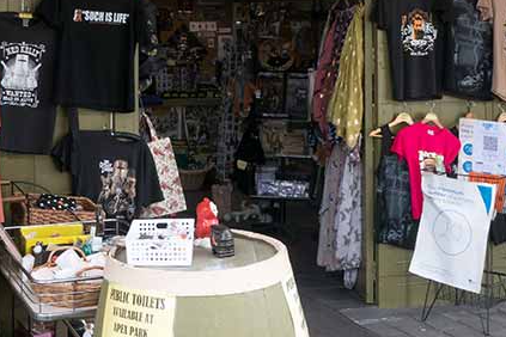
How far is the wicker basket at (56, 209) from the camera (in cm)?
488.7
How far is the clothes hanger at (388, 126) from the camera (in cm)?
650.4
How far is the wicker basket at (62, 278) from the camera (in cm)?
386.3
